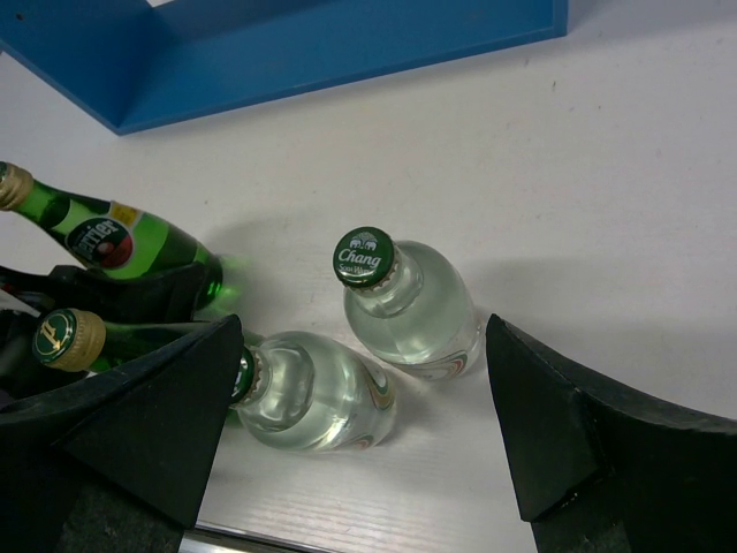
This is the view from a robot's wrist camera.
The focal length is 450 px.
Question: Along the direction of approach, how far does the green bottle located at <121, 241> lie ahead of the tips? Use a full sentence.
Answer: Looking down the gripper's axis, the fingertips are behind the green bottle located at <121, 241> by 14.0 cm.

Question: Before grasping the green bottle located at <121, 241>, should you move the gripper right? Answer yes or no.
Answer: no

